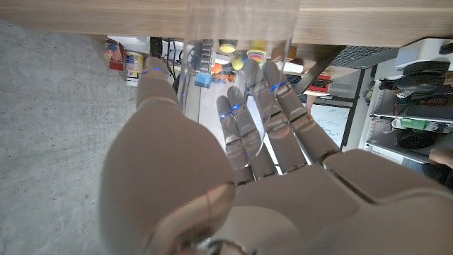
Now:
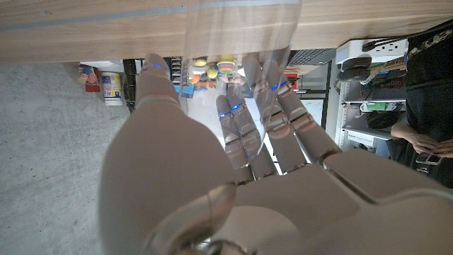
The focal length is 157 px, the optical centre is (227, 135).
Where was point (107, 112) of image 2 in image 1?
[127, 93]
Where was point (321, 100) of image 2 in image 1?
[347, 110]
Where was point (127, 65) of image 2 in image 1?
[153, 44]
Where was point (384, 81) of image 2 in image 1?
[426, 97]
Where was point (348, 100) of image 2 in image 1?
[378, 113]
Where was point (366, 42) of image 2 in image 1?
[447, 42]
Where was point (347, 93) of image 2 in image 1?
[377, 105]
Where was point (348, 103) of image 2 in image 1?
[378, 116]
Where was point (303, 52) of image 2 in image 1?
[351, 49]
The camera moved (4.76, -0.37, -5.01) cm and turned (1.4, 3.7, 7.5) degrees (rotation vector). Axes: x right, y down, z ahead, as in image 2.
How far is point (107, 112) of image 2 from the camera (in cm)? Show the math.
In image 1: (127, 93)
Lens distortion: small
Without the rotation = (127, 93) rotated by (-1.4, -3.7, -7.5) degrees = (108, 110)
Parallax in y = 110 - 112 = -2 px, too small to triangulate
Depth ≈ 116.9 cm
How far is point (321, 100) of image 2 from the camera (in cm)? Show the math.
In image 1: (347, 110)
Lens distortion: small
Without the rotation = (347, 110) rotated by (-1.4, -3.7, -7.5) degrees = (327, 101)
Parallax in x = 327 - 321 = 6 px, too small to triangulate
Depth ≈ 191.8 cm
